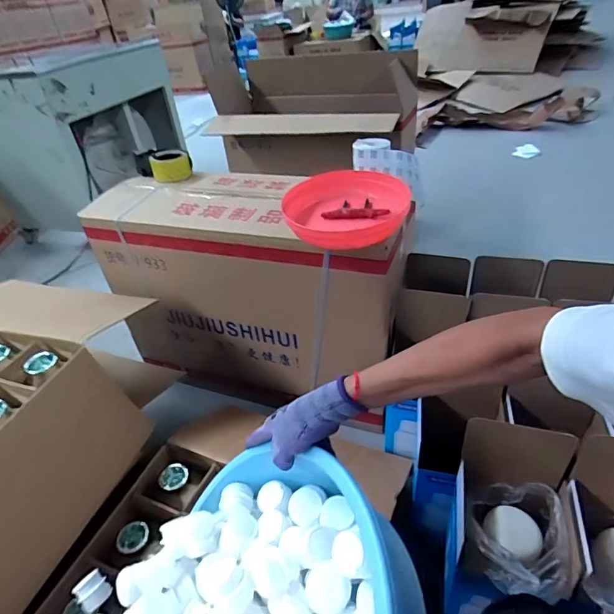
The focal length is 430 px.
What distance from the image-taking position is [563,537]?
582 millimetres

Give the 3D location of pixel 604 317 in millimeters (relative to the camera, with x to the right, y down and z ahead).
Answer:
(223, 8, 322)

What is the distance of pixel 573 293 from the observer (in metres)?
0.904

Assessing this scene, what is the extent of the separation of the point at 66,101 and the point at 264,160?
2.666ft

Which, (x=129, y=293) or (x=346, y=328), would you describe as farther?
(x=129, y=293)

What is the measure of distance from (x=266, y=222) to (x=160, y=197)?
33.6 cm

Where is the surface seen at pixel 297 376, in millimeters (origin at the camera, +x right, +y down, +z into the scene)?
(-22, 169, 1048)

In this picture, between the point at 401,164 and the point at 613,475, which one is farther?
the point at 401,164

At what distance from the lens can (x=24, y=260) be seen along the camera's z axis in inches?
86.32

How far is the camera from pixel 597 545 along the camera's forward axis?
1.966 feet

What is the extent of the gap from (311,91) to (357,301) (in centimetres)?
136.2

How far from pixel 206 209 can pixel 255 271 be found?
0.195 m

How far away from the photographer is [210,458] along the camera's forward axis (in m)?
0.837

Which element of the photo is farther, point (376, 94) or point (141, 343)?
point (376, 94)

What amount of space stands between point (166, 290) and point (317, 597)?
2.458 ft

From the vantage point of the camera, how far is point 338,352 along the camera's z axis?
0.951 metres

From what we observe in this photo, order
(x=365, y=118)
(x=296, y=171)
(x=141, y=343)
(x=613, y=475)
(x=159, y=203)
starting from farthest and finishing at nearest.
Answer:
(x=296, y=171) > (x=365, y=118) > (x=141, y=343) > (x=159, y=203) > (x=613, y=475)

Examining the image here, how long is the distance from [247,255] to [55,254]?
168.1 cm

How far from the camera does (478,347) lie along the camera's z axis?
41.7 centimetres

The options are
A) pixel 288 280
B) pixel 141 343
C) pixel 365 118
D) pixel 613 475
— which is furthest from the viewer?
pixel 365 118

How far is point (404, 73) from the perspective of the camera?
1639mm

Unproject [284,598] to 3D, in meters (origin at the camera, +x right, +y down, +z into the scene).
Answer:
(-0.023, 0.306, 0.450)

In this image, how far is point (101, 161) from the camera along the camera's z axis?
2.136 metres
